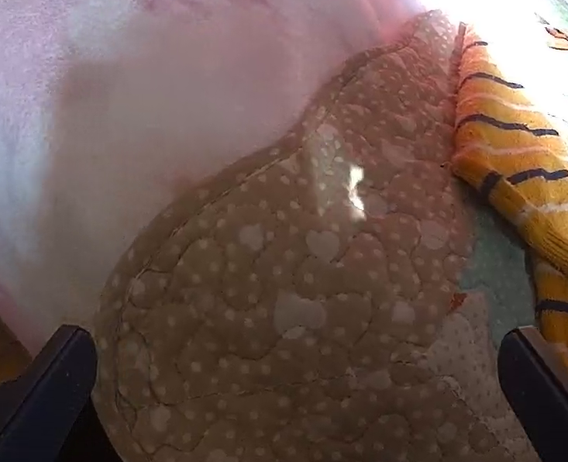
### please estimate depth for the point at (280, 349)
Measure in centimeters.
Estimated at 15.8 cm.

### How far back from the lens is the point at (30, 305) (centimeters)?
The depth is 22.0 cm.

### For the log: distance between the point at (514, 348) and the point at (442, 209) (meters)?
Close to 0.110 m.

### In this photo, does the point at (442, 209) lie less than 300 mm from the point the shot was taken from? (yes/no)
Yes.

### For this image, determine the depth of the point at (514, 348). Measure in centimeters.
About 9.7 cm from the camera.

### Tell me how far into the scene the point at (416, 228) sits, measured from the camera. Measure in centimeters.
It's roughly 18.8 cm from the lens.

